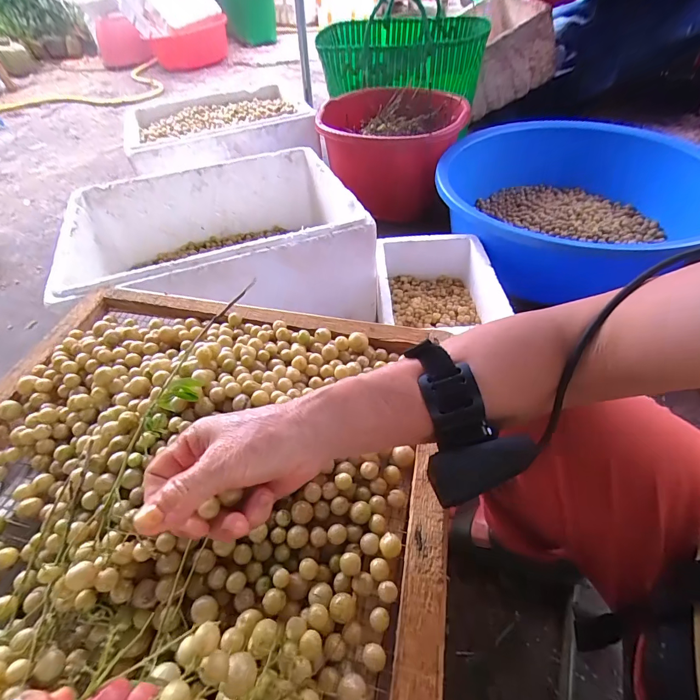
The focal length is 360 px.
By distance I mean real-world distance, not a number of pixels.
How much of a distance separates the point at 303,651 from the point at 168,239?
1.073 meters

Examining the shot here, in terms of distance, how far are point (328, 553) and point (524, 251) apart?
72.9 centimetres

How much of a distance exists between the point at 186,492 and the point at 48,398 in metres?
0.305

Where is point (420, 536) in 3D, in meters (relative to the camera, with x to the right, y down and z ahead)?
(0.053, 0.141, 0.275)

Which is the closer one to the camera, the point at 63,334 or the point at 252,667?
the point at 252,667

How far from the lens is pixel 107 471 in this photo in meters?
0.301

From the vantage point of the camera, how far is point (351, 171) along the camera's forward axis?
49.65 inches

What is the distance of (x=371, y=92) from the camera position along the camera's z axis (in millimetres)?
1287

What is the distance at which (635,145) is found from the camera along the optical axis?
3.892 ft

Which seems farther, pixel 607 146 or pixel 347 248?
pixel 607 146

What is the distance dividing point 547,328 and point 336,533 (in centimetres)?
21.9

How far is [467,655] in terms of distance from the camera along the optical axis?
20.42 inches

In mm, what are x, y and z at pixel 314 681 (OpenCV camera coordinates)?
(-23, 213, 235)

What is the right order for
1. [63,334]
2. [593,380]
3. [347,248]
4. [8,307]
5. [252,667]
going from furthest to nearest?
[8,307], [347,248], [63,334], [593,380], [252,667]

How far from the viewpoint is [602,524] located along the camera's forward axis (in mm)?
319

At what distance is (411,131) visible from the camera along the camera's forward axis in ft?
4.297

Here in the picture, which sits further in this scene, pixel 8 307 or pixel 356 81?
pixel 356 81

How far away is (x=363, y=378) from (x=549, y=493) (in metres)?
0.228

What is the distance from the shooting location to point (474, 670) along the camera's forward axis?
508 mm

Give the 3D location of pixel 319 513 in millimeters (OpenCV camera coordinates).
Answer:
(-25, 134, 298)

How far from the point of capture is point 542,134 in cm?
119.3

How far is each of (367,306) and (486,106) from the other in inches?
66.99

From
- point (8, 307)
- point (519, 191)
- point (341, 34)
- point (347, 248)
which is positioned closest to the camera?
point (347, 248)
